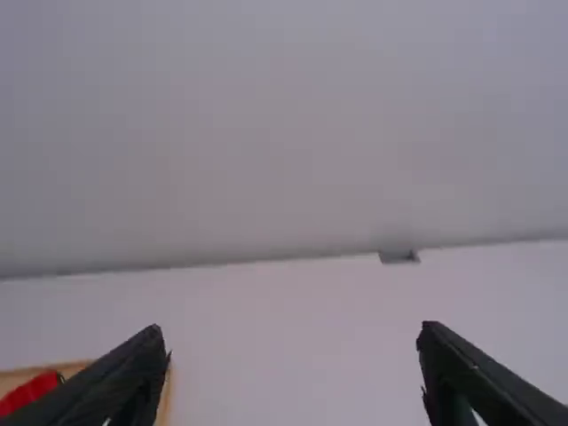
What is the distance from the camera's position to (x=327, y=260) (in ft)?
1.979

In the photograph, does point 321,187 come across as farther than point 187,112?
Yes

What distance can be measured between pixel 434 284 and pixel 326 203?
21.7 cm

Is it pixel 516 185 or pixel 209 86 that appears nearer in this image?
pixel 209 86

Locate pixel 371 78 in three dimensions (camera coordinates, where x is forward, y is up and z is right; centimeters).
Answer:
(46.3, 18.5, 10.7)

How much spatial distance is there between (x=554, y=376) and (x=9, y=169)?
0.777 meters

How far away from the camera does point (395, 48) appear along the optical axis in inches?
17.45

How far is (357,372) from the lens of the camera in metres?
0.436

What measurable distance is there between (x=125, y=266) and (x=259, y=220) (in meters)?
0.257

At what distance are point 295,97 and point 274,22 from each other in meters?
0.093

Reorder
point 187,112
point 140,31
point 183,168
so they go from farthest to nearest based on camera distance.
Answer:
point 183,168 > point 187,112 > point 140,31

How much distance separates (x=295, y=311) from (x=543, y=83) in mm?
483

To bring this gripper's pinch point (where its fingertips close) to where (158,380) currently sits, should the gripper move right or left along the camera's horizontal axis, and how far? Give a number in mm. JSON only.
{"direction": "left", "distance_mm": 36}

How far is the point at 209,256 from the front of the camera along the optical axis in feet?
2.020

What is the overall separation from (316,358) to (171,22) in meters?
0.451

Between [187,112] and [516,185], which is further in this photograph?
[516,185]

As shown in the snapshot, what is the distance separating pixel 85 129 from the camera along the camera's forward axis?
0.465 m

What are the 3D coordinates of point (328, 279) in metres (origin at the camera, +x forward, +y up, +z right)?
(0.567, -0.102, 0.061)

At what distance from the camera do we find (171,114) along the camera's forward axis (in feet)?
1.527

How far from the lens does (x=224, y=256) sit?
2.025 ft

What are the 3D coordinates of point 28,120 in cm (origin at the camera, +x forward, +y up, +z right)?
(45.1, 12.7, -34.6)

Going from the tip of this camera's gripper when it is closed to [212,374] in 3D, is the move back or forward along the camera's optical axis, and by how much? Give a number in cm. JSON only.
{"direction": "forward", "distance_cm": 34.1}

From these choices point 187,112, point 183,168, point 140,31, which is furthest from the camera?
point 183,168

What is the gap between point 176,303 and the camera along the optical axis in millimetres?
530

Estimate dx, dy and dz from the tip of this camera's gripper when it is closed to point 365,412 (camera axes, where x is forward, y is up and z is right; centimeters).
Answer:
(30.2, -19.2, 8.4)

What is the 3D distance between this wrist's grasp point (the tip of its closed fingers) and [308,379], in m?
0.376

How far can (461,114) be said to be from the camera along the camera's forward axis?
503mm
